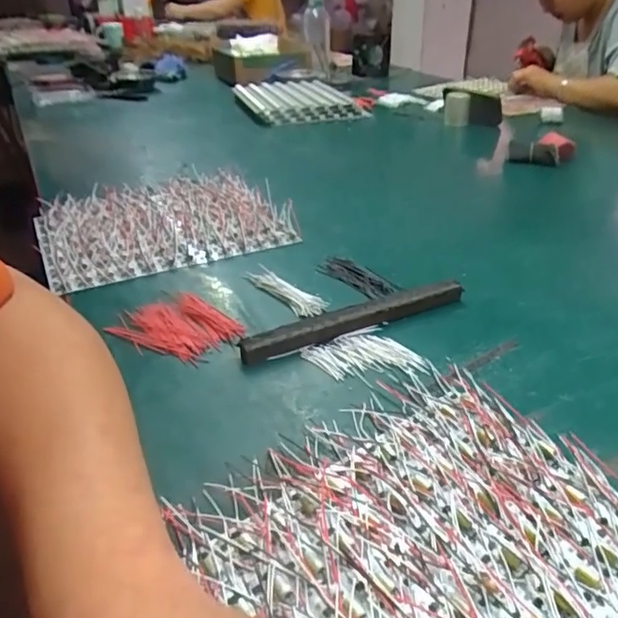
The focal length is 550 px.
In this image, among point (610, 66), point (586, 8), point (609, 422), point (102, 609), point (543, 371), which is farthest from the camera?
point (586, 8)

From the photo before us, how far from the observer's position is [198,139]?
3.903ft

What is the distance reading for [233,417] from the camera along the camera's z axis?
427 mm

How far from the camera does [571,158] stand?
3.291ft

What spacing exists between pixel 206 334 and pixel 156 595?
1.060ft

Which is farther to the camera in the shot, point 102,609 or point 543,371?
point 543,371

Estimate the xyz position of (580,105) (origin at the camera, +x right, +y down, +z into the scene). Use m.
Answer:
(0.730, -0.548, 1.439)

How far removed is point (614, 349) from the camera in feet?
1.614

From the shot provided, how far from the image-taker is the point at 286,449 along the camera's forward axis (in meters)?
0.392

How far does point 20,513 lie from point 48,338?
101 millimetres

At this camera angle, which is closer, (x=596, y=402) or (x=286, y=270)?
(x=596, y=402)

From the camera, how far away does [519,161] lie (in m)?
0.996

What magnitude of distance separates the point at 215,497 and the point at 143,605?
0.466 ft

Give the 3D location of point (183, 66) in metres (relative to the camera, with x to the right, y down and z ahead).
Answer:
(-0.441, -0.861, 2.010)

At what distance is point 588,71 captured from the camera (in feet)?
4.788

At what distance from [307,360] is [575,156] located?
79.2cm

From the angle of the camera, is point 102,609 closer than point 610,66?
Yes

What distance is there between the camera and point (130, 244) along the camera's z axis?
697mm

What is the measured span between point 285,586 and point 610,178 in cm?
92.7

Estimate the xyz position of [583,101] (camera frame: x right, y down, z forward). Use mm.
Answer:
(738, -557, 1435)

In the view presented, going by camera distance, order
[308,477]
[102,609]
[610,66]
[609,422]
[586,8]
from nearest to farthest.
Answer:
1. [102,609]
2. [308,477]
3. [609,422]
4. [610,66]
5. [586,8]

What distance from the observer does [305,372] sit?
47.7 centimetres

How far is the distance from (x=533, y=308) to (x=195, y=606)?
45.6cm
